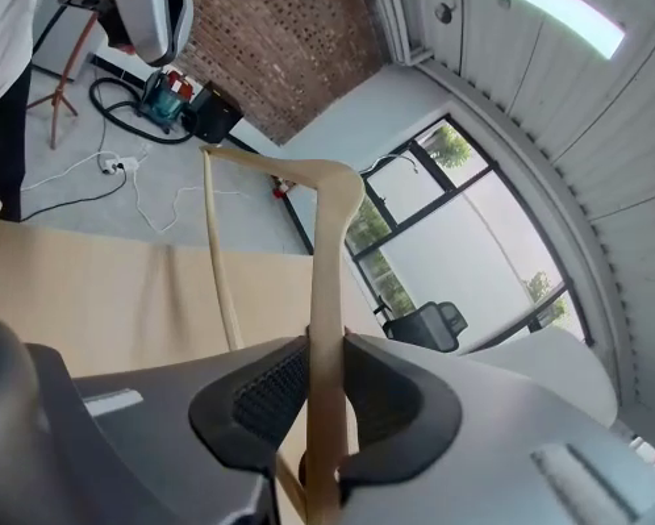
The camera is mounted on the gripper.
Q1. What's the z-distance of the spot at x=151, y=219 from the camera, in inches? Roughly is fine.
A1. Approximately 37 inches.

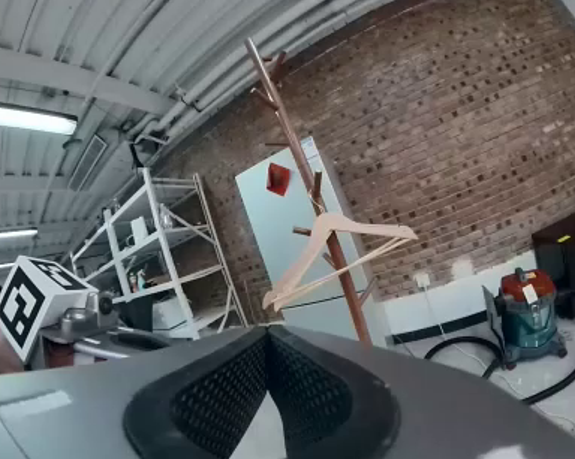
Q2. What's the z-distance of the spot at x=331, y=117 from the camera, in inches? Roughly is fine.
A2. Approximately 64 inches.

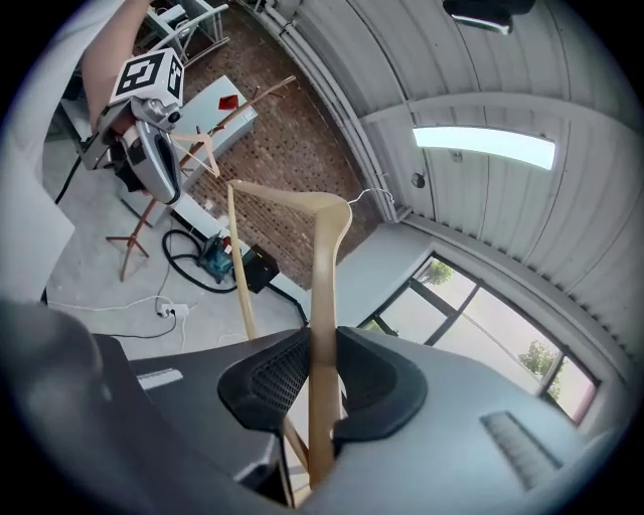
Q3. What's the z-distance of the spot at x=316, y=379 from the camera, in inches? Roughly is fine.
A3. Approximately 3 inches.

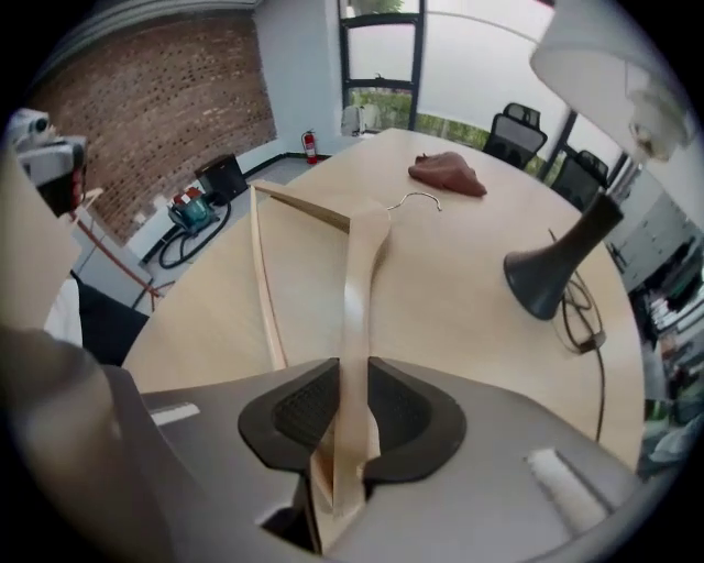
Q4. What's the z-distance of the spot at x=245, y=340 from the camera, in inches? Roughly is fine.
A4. Approximately 5 inches.

